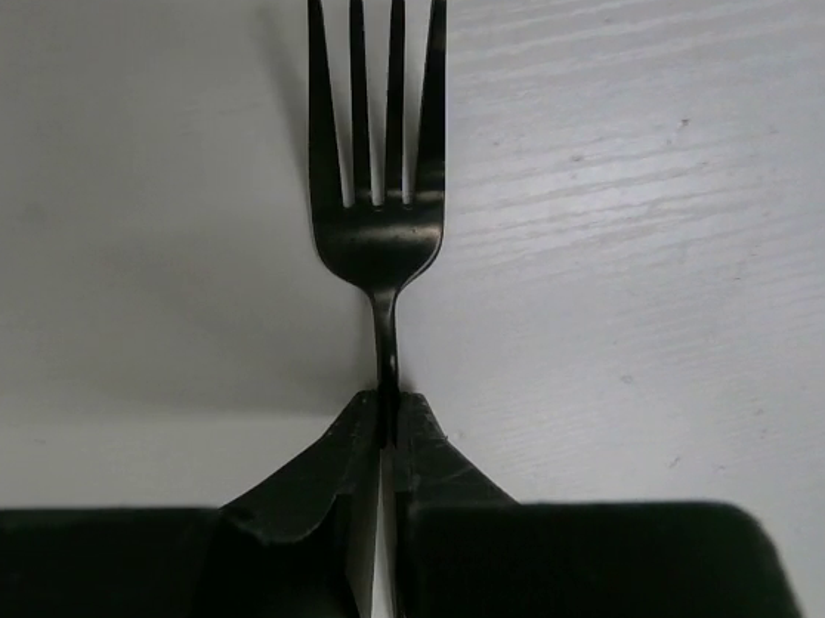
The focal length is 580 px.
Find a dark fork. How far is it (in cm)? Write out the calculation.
Location: (371, 244)
Opposite edges: (312, 212), (442, 212)
Size in the image = 442 - 312 = 130 px
Real size ≈ 2.5 cm
Depth = focal length · real size / size in the image = 580 · 2.5 / 130 = 11.2 cm
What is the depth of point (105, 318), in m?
0.123
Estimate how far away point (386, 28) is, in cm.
9.7
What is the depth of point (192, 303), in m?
0.124
